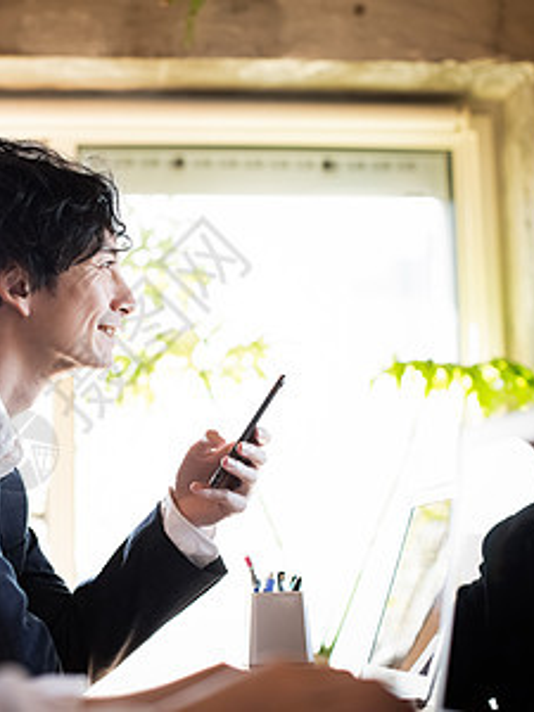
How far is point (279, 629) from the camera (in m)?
1.44
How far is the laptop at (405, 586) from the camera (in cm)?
127.2
